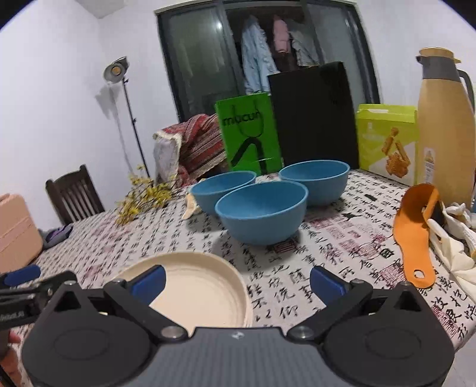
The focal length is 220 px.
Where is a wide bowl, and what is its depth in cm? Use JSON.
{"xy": [261, 225], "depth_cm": 29.8}
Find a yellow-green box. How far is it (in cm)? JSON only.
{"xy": [387, 129], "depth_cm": 43.6}
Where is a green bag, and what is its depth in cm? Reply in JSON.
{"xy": [247, 117], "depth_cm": 65.6}
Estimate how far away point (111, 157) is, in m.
1.645
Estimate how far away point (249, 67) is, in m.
2.354
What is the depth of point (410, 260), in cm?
23.0
